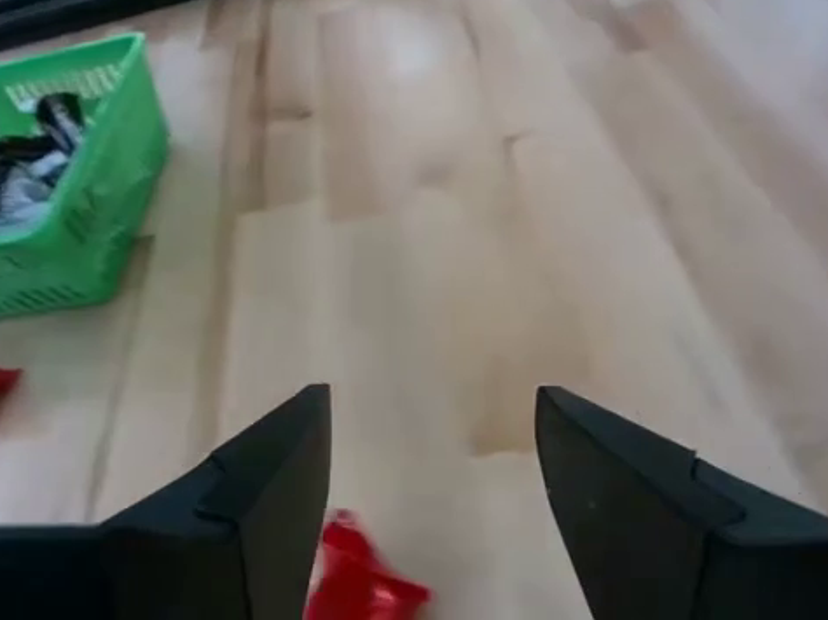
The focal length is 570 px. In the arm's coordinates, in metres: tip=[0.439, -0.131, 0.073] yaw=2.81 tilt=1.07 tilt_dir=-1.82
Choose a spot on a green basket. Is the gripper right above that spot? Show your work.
Green basket: at (13, 269)
Spot straight below the gripper: (461, 541)
Gap right in the image ≈ -0.167 m
Gap up in the image ≈ 0.103 m
Image right, in the arm's axes = (cos(yaw), sin(yaw)) = (cos(2.81), sin(2.81)) = (-0.946, 0.326)
Image up, in the arm's axes = (-sin(yaw), cos(yaw)) = (-0.326, -0.946)
Move = gap right × image right + gap up × image up = -0.167 × (-0.946, 0.326) + 0.103 × (-0.326, -0.946) = (0.124, -0.152) m
Goal = tip + move = (0.439, -0.131) + (0.124, -0.152) = (0.563, -0.283) m
Length of the move = √(0.124² + (-0.152)²) = 0.196 m
Lined up (within 0.02 m)? 0.196 ≥ 0.02, so no
